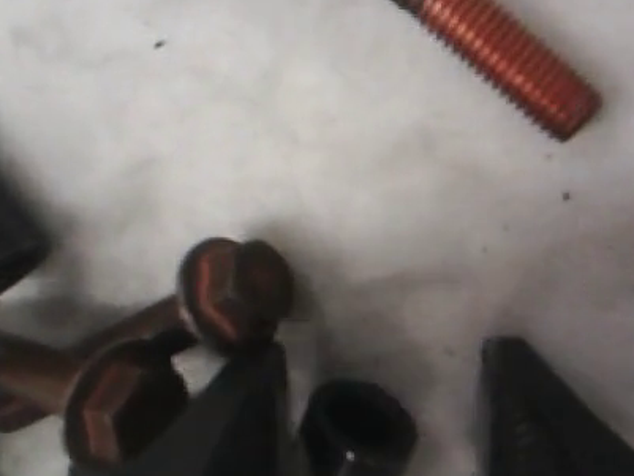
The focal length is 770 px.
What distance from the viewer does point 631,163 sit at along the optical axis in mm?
109

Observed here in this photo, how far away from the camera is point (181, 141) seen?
0.14 meters

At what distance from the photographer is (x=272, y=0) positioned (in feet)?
0.41

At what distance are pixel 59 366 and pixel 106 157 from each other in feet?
0.12

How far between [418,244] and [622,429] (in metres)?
0.04

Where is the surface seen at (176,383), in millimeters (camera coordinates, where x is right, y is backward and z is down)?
(-23, -131, 23)

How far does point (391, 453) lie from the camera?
123 millimetres

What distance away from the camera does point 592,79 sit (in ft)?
0.36

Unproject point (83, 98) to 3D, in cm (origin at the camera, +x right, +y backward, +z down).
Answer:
(-4.3, -14.6, -2.6)

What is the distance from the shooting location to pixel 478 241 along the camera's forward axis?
121 millimetres

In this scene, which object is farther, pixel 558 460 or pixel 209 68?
pixel 209 68

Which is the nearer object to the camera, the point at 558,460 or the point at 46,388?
the point at 558,460

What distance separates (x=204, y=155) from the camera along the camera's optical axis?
0.453 feet

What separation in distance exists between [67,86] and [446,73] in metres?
0.07

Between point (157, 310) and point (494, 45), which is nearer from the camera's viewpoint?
point (494, 45)

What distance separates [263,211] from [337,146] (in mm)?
18

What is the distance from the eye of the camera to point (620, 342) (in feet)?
0.38
